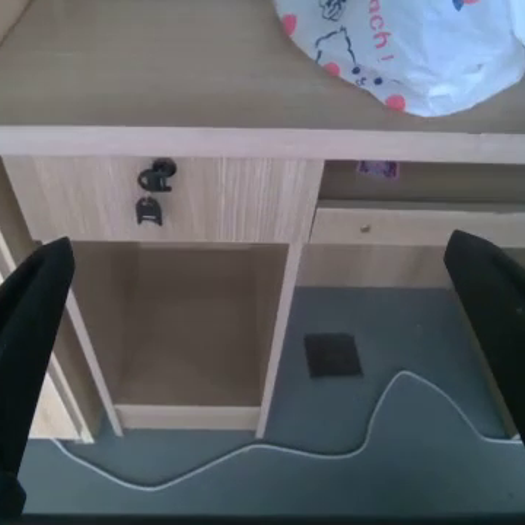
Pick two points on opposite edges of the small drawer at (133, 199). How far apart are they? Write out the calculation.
Real size ≈ 26.7 cm
Edges: (17, 198), (315, 202)
Size in pixels = √((315 - 17)² + (202 - 198)²) = 298 px
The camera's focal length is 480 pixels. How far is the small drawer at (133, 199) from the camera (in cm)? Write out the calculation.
Depth = focal length · real size / size in pixels = 480 · 26.7 / 298 = 43.0 cm
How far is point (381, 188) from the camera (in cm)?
45.4
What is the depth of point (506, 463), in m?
0.834
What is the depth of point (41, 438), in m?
0.831
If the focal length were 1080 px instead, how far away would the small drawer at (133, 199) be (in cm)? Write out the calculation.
Depth = focal length · real size / size in pixels = 1080 · 26.7 / 298 = 96.8 cm
